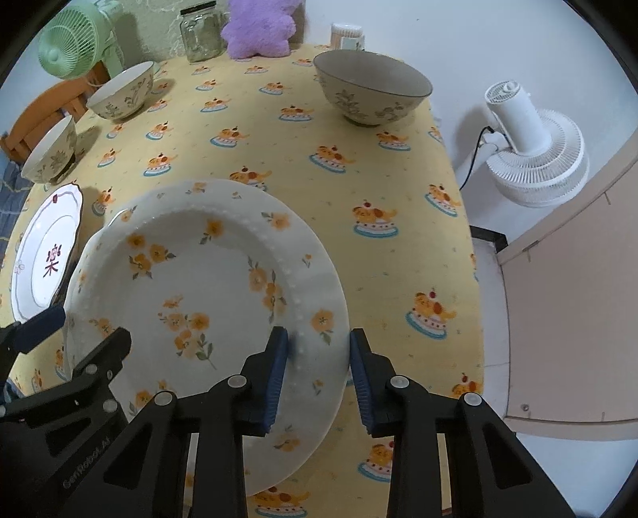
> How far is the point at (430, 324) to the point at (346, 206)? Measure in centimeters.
Around 11 cm
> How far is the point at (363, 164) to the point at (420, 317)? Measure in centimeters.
Around 15 cm
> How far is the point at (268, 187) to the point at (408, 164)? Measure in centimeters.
Around 14 cm
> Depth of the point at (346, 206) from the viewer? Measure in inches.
Around 8 in
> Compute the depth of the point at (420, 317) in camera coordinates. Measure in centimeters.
Around 17 cm
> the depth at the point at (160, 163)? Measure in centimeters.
Around 20 cm
